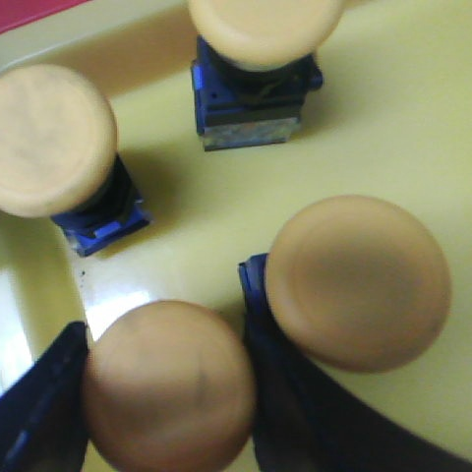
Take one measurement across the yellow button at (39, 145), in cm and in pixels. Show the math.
True size: about 3.8 cm
Edges: (20, 67), (56, 212)
Size in pixels = sqrt((56 - 20)^2 + (212 - 67)^2) = 149 px
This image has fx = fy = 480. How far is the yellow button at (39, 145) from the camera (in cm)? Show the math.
Distance from the camera = focal length * true size / size in pixels = 480 * 3.8 / 149 = 12.2 cm
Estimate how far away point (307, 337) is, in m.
0.10
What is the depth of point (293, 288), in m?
0.10
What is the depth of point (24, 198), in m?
0.12
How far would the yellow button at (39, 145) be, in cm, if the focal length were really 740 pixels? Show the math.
Distance from the camera = focal length * true size / size in pixels = 740 * 3.8 / 149 = 18.9 cm
